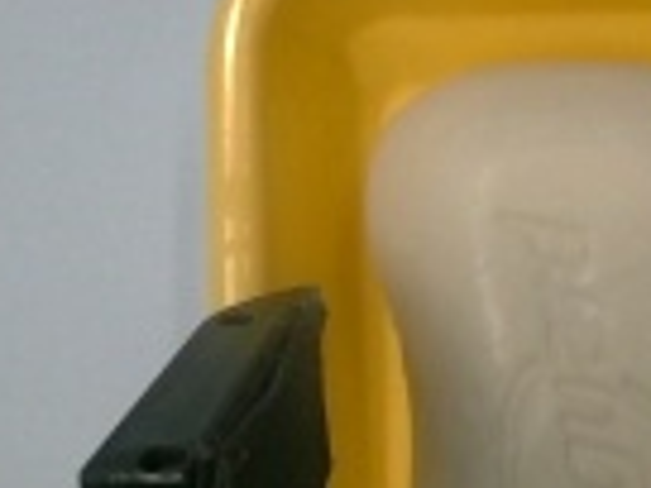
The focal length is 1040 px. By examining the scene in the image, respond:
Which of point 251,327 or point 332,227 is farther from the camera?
point 332,227

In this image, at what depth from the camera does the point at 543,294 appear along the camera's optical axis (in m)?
0.109

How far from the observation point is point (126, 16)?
0.166m

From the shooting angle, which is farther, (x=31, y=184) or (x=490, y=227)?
(x=31, y=184)

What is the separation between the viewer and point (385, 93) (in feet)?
0.470

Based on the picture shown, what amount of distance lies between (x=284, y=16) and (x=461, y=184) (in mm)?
32

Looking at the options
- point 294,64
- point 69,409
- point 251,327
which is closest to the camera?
point 251,327

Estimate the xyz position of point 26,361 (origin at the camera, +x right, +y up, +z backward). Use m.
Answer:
(-0.043, -0.018, -0.163)

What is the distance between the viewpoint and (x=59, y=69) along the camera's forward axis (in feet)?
0.547

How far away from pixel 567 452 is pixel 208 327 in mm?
40

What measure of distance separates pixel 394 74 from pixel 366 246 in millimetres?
24

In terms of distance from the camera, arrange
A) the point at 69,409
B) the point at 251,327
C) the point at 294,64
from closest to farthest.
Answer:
1. the point at 251,327
2. the point at 294,64
3. the point at 69,409

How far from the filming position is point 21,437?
0.162m

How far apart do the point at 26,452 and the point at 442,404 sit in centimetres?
7.5

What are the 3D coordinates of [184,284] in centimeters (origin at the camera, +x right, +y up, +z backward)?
(-2.0, -0.6, -16.0)

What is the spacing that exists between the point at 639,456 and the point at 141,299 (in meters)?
0.082

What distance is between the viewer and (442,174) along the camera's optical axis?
4.55 inches

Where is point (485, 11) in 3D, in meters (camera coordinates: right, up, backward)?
(0.021, 0.030, -0.137)

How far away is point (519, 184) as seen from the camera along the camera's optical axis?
0.111 meters

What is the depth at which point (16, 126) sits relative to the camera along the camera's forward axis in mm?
167

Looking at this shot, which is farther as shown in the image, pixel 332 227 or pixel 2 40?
pixel 2 40

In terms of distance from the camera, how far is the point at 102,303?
16.2 cm

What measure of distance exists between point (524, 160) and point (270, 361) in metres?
0.040
